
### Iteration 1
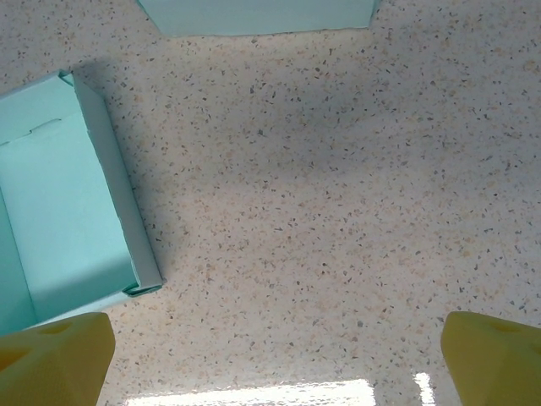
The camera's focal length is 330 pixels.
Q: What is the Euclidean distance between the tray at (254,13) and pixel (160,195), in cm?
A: 13.8 cm
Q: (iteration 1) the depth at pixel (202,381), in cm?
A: 22.2 cm

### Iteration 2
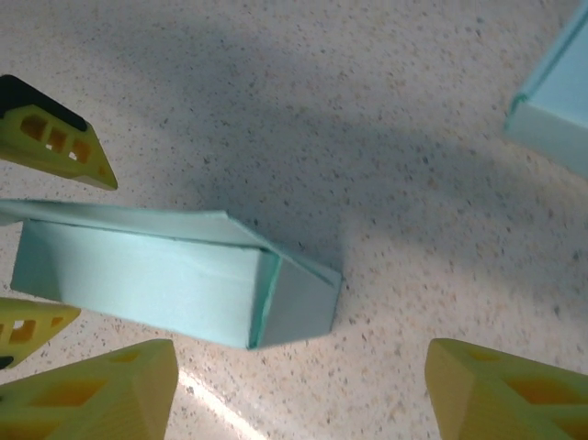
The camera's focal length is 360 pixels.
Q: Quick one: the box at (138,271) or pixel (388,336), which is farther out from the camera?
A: pixel (388,336)
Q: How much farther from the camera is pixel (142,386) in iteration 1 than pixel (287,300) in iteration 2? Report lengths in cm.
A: 7.3 cm
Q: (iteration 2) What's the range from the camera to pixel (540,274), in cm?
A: 19.6 cm
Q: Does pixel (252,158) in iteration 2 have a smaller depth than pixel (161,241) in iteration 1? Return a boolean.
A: false
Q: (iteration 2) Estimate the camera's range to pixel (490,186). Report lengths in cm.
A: 21.5 cm
